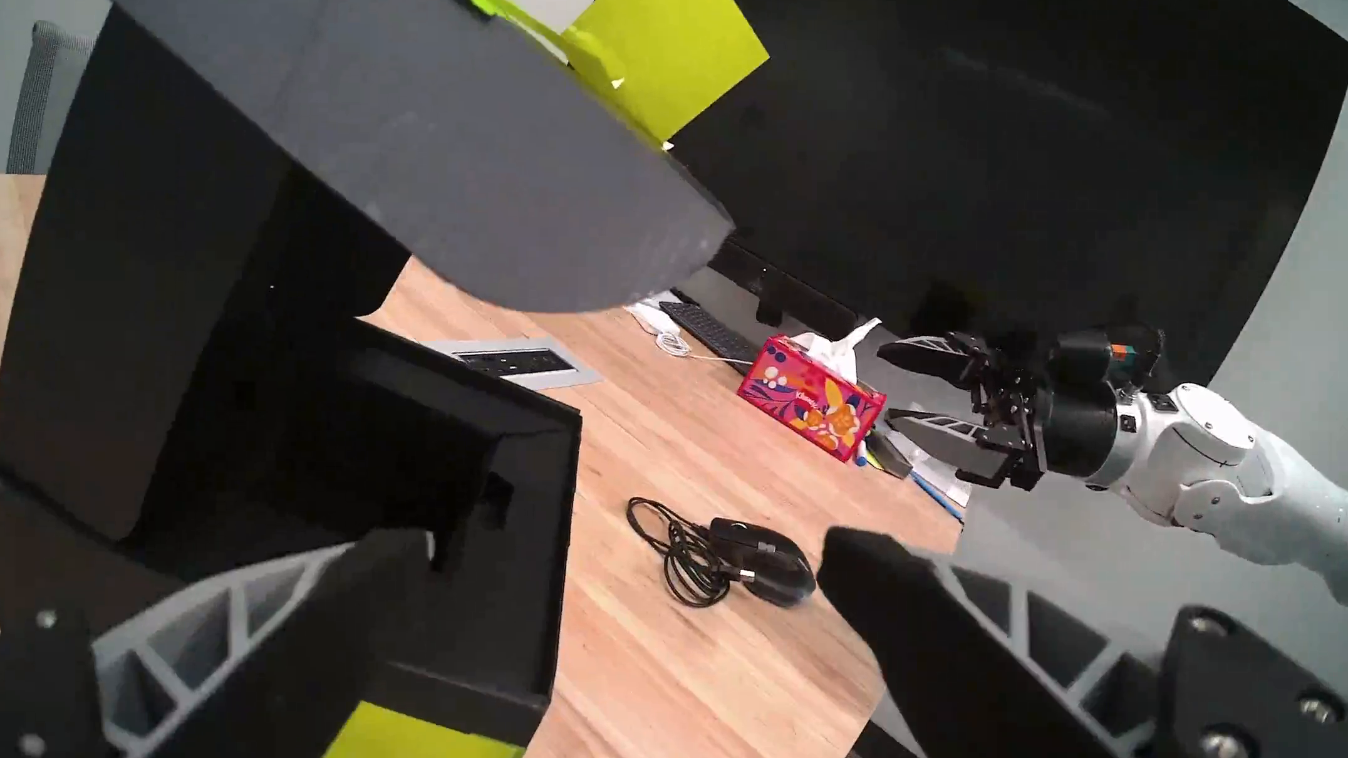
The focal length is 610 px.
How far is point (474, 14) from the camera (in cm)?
11.1
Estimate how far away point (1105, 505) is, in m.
1.151
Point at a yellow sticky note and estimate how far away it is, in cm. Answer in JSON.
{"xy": [672, 24], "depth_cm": 23.8}
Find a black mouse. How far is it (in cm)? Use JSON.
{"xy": [756, 555], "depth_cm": 57.8}
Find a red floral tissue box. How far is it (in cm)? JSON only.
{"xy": [789, 387], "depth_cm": 106.7}
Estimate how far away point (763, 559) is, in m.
0.576
